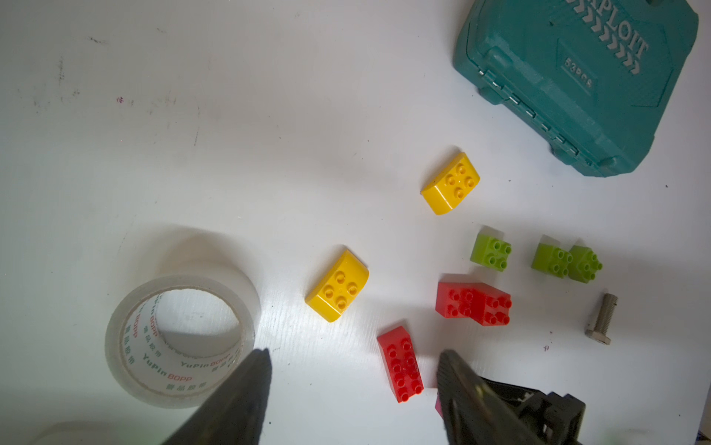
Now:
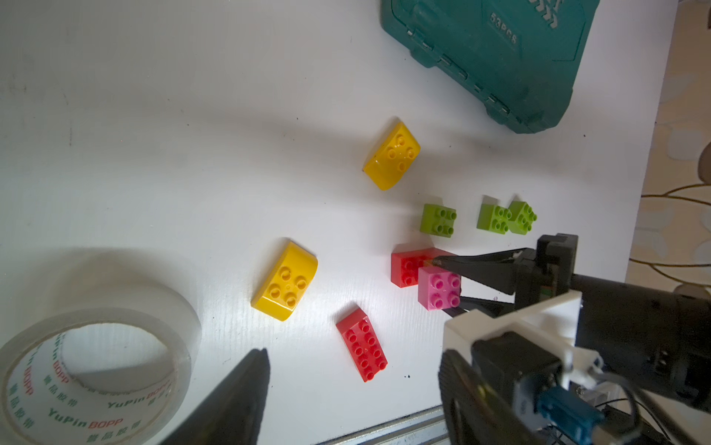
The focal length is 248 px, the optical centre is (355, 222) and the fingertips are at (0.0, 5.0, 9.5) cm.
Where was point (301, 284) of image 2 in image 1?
[352, 290]
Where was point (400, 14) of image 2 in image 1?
[474, 56]
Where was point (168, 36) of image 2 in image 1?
[275, 66]
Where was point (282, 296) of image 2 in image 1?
[334, 298]
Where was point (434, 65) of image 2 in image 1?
[501, 102]
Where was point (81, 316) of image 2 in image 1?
[184, 280]
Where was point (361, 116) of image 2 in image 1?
[423, 145]
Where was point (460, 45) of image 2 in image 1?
[531, 86]
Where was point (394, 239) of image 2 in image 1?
[444, 265]
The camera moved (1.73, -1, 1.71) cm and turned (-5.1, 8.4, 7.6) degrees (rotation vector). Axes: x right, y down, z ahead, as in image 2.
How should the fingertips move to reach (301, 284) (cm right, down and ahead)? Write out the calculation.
Match in image 1: (352, 290)
Lens distortion: small
With the camera's turn undone = (352, 290) rotated by (5.1, -8.4, -7.6) degrees = (323, 270)
Disparity in x = 323 − 301 = 22 px
Pixels from centre = 323 − 355 = -32 px
Depth = (focal length × move right − pixels from centre × move ahead) ÷ disparity = (248 × 1.73 − (-32) × 1.71) ÷ 22 = (429.04 − (-54.72)) ÷ 22 = 483.76 ÷ 22 = 22.0 cm
Right of the camera ≈ -4.8 cm
Down from the camera ≈ 5.1 cm
Offset = (right, down, depth) − fingertips = (-4.8, 5.1, 22.0) − (0.0, 5.0, 9.5) = (-4.8, 0.1, 12.5) cm
Between the fingers? no
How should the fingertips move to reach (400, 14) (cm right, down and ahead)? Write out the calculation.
Match in image 1: (474, 56)
Lens distortion: small, but non-square pixels can throw off triangulation
Depth ≈ 21.5 cm
Right of the camera ≈ 3.9 cm
Down from the camera ≈ -16.9 cm
Offset = (right, down, depth) − fingertips = (3.9, -16.9, 21.5) − (0.0, 5.0, 9.5) = (3.9, -21.9, 12.0) cm
Between the fingers? no
